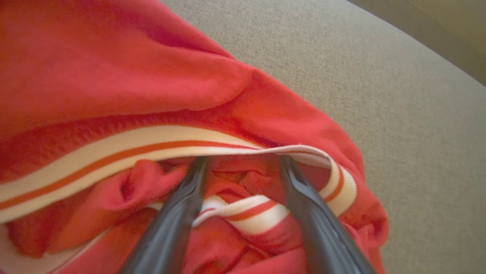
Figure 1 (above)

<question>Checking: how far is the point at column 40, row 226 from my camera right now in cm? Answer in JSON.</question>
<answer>{"answer_cm": 7.0}</answer>
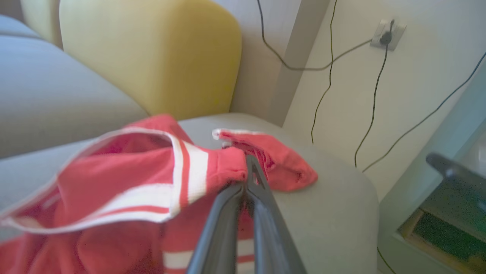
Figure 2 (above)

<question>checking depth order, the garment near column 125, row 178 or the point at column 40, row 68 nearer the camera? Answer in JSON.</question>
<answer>{"answer": "garment near column 125, row 178"}</answer>
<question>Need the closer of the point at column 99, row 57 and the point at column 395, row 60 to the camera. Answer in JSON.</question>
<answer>{"answer": "point at column 395, row 60"}</answer>
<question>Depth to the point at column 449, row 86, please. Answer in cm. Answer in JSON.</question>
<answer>{"answer_cm": 53.8}</answer>
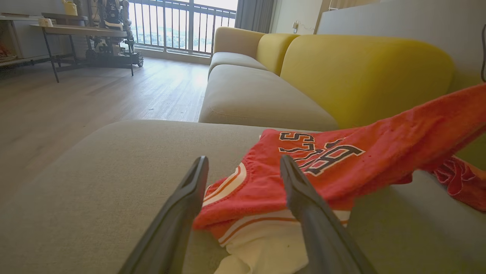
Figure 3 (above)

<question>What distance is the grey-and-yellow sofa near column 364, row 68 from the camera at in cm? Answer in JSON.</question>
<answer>{"answer_cm": 71.9}</answer>
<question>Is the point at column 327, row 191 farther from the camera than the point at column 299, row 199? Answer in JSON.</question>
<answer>{"answer": true}</answer>
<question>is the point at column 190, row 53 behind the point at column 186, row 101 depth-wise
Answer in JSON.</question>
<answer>{"answer": true}</answer>
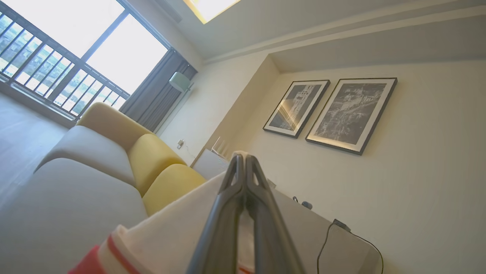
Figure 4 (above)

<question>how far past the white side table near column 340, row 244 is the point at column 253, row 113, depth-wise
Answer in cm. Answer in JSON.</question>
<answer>{"answer_cm": 144.1}</answer>
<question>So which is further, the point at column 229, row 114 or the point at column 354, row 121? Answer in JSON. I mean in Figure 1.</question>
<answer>{"answer": "point at column 354, row 121"}</answer>
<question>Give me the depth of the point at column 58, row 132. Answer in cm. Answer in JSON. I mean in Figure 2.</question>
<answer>{"answer_cm": 40.2}</answer>
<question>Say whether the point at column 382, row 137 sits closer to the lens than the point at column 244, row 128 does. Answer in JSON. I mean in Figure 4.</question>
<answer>{"answer": true}</answer>
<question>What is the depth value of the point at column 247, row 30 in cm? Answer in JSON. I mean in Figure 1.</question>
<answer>{"answer_cm": 12.1}</answer>
